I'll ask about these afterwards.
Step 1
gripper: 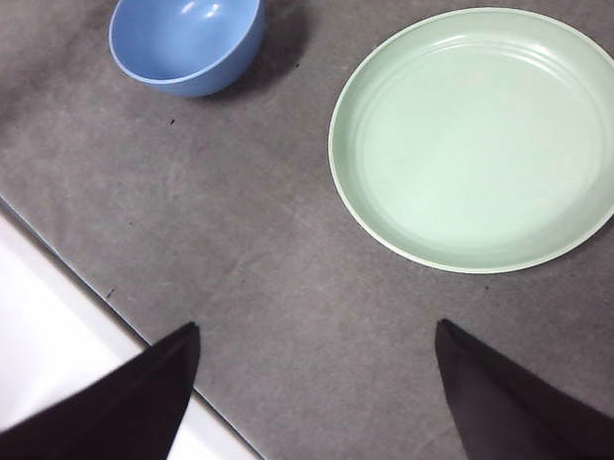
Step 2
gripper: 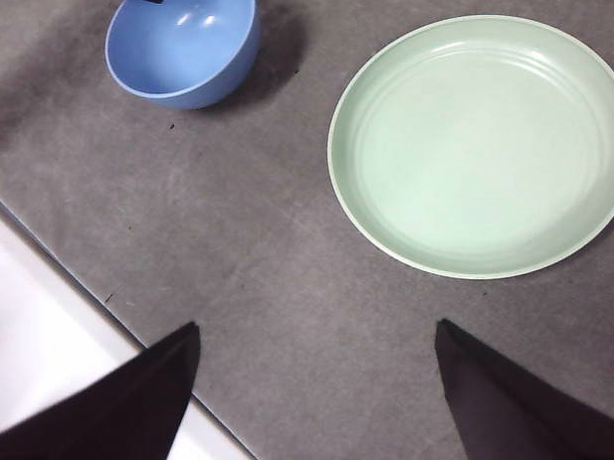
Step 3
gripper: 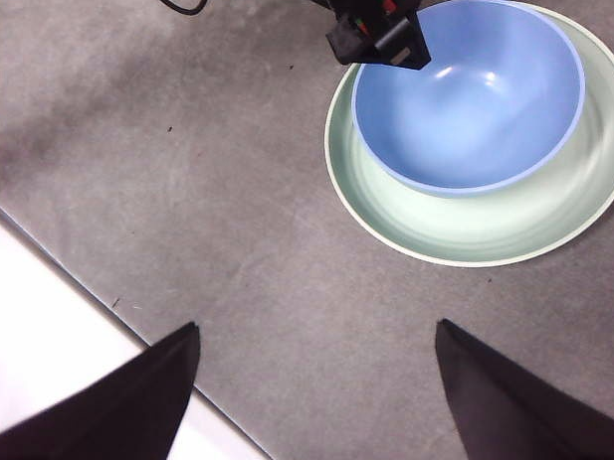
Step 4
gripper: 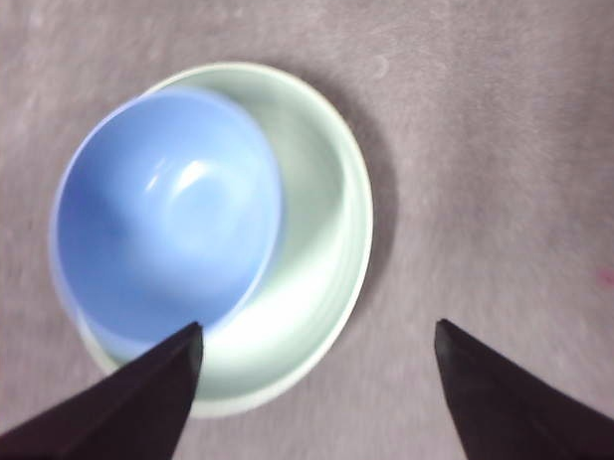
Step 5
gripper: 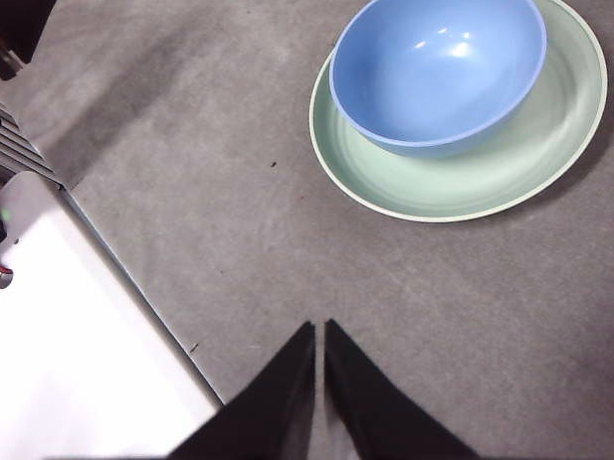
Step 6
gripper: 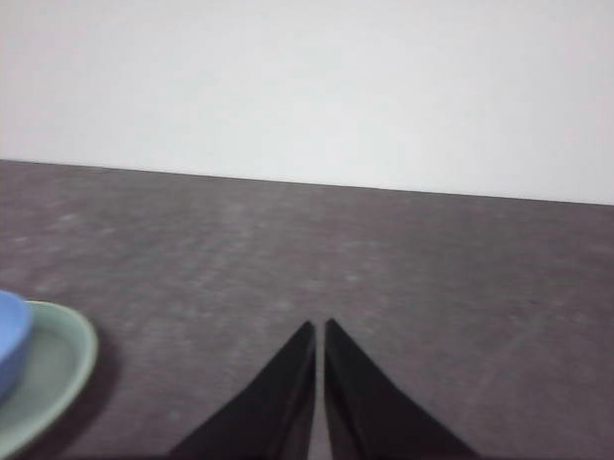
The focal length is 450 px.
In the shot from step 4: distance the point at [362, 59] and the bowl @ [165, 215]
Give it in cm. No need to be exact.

I'd say 16 cm.

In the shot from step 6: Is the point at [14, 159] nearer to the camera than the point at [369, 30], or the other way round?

The point at [369, 30] is closest.

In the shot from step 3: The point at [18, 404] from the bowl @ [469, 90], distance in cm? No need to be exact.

Estimated: 43 cm.

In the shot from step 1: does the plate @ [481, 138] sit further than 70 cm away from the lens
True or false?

false

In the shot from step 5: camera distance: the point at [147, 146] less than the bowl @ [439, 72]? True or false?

false

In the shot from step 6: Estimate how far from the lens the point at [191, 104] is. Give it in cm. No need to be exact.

Looks like 74 cm.

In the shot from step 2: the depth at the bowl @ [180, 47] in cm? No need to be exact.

Maybe 43 cm.

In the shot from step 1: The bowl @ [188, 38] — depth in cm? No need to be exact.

Depth: 43 cm.

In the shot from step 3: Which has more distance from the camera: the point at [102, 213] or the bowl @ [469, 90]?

The point at [102, 213] lies farther out.

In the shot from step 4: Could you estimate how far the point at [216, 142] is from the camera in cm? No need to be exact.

It's roughly 29 cm from the lens.

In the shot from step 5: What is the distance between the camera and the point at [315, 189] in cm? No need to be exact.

Roughly 35 cm.

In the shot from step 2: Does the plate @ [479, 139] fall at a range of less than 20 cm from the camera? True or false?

false

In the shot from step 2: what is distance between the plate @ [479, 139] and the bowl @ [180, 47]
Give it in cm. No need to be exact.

Around 28 cm.

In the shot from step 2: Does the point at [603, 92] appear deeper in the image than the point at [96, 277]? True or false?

false

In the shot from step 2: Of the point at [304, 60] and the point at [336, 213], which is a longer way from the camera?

My answer is the point at [304, 60].

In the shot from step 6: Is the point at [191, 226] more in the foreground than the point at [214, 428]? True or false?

false

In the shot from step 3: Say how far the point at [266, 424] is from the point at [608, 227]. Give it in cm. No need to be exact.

Looks like 26 cm.

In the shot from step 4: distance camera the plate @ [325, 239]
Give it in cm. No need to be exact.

27 cm or so.

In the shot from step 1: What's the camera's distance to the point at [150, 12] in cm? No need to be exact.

The point at [150, 12] sits about 41 cm away.

